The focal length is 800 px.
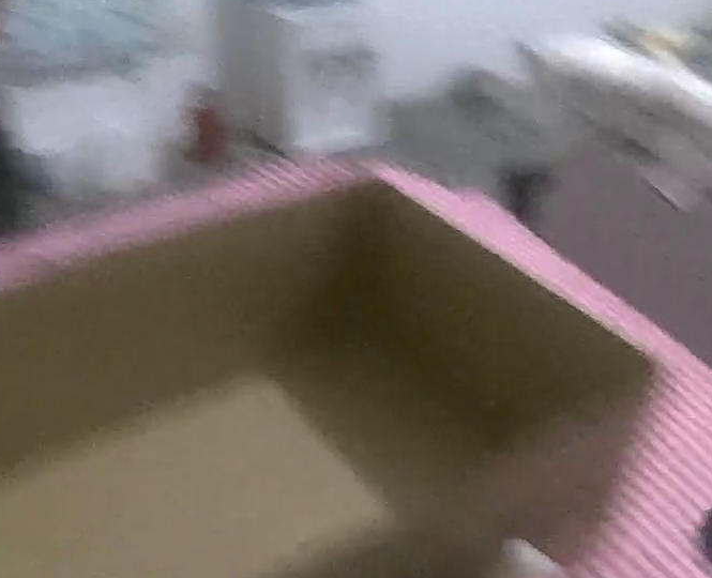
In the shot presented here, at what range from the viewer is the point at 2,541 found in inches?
13.22

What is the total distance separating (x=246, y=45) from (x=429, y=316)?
151.8 centimetres

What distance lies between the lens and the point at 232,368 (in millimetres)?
421

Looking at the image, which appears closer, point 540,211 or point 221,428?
point 221,428

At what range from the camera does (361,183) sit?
1.366 feet

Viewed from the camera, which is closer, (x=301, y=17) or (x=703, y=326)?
(x=703, y=326)

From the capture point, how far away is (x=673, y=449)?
1.309 feet

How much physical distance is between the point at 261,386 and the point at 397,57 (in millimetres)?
1731

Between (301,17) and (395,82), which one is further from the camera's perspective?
(395,82)

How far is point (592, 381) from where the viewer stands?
0.32 m

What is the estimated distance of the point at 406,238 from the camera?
1.345 feet

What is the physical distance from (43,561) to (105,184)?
1440mm

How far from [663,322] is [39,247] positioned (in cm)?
60.3

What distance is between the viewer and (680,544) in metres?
0.35

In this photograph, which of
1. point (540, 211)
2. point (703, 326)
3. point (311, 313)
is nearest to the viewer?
point (311, 313)

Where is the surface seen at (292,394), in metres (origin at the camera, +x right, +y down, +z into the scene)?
(-0.034, 0.056, 0.426)

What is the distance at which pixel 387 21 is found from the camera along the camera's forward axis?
6.462 feet

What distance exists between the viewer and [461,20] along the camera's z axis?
6.790 ft

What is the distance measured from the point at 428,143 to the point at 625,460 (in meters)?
1.66

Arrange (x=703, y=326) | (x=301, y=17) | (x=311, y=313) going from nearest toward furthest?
(x=311, y=313), (x=703, y=326), (x=301, y=17)

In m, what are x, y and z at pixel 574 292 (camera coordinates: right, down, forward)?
(0.143, 0.001, 0.517)

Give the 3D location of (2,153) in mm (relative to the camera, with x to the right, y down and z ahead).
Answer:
(-509, -209, 1074)

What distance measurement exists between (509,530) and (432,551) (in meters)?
0.04
